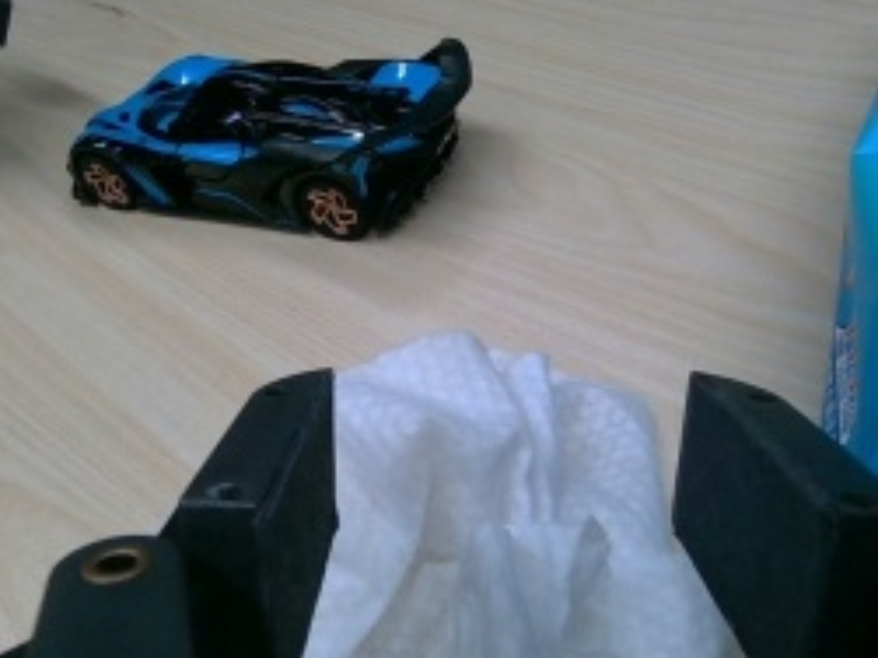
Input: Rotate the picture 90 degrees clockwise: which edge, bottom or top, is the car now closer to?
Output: top
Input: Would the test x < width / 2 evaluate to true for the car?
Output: yes
